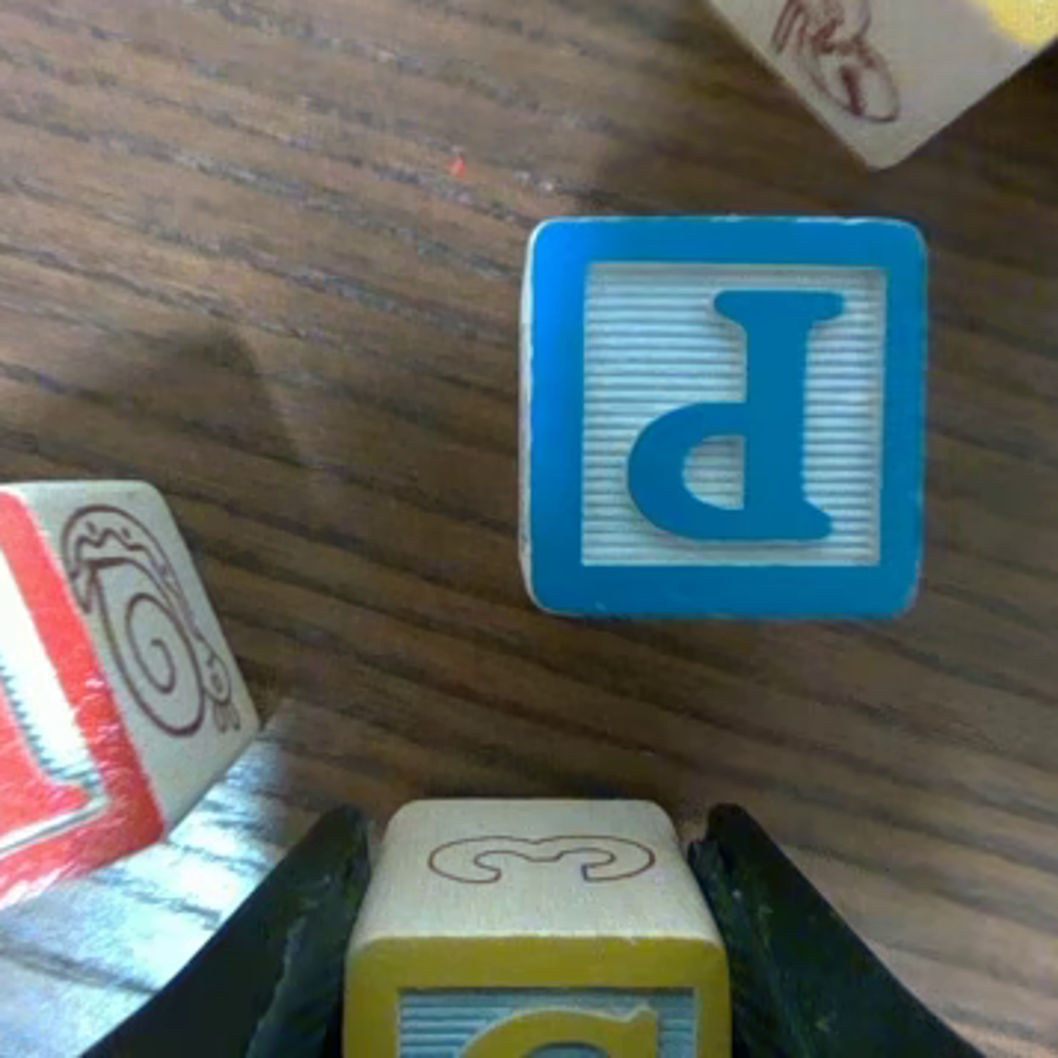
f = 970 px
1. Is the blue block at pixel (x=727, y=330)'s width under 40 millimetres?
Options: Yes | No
Yes
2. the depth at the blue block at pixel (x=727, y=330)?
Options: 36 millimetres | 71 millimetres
71 millimetres
